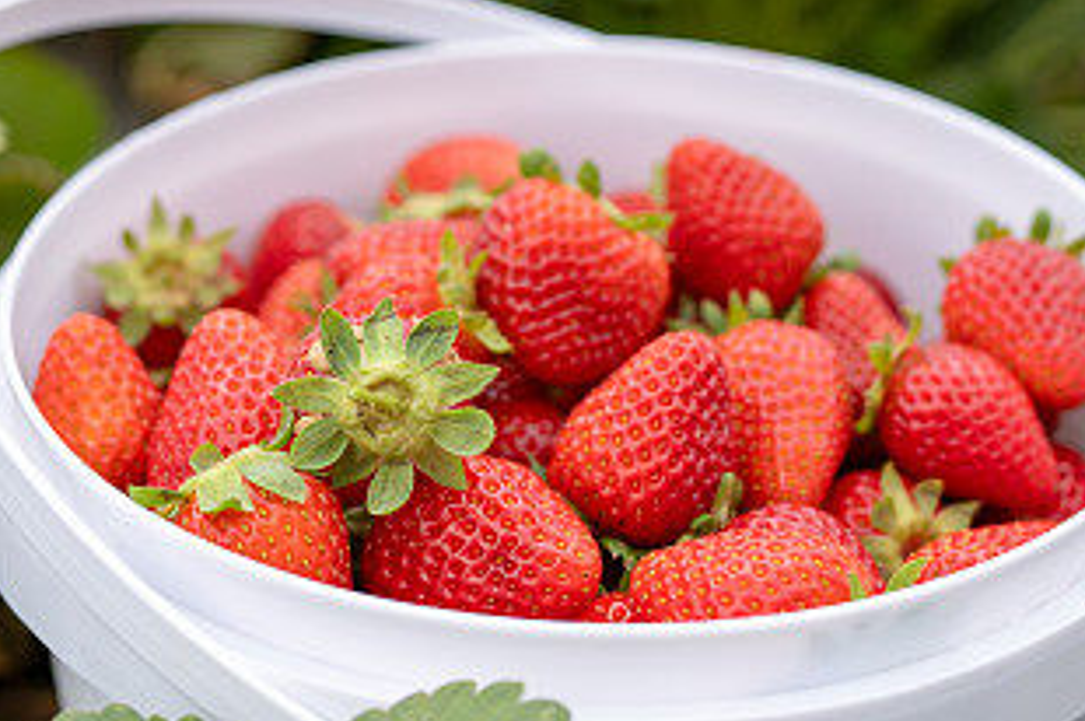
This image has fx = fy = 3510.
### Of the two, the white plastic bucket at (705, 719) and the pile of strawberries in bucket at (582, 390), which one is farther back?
pile of strawberries in bucket

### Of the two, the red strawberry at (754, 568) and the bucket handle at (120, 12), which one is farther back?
bucket handle

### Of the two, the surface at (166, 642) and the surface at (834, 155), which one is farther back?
surface at (834, 155)

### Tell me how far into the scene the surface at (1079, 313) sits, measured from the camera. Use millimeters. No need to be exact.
602

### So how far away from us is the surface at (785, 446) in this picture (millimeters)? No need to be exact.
576

